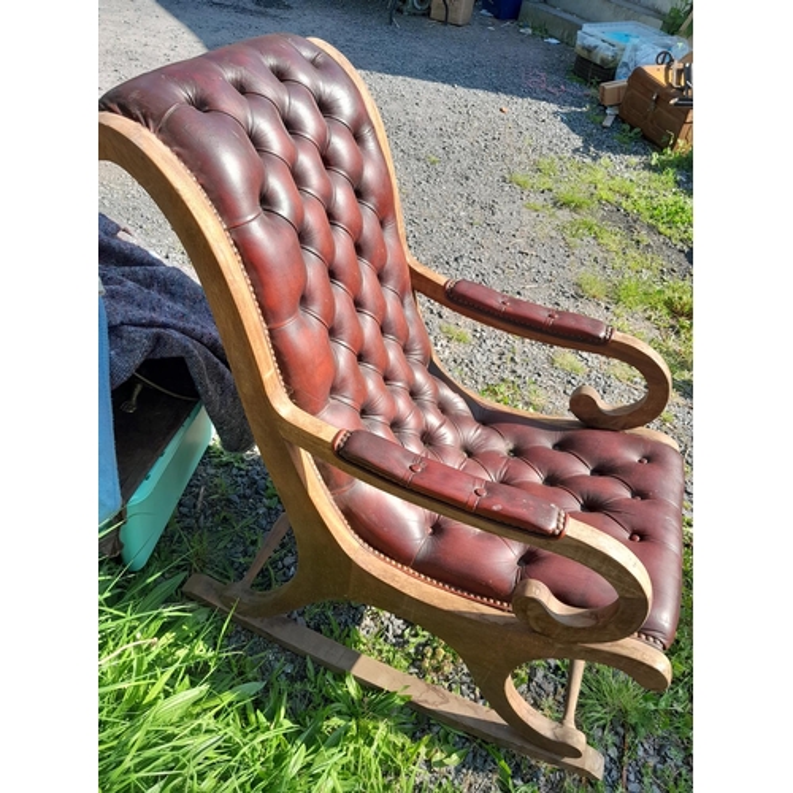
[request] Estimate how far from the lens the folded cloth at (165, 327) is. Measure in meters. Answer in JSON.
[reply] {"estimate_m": 1.638}
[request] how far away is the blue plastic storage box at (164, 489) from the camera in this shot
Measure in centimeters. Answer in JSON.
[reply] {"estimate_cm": 172.0}
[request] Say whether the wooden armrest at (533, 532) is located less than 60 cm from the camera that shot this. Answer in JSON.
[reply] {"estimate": false}
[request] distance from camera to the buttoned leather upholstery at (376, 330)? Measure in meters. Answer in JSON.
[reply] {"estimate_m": 1.673}
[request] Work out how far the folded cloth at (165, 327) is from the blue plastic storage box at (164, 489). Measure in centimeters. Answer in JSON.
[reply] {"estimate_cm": 27.4}
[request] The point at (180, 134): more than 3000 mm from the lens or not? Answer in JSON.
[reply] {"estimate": false}
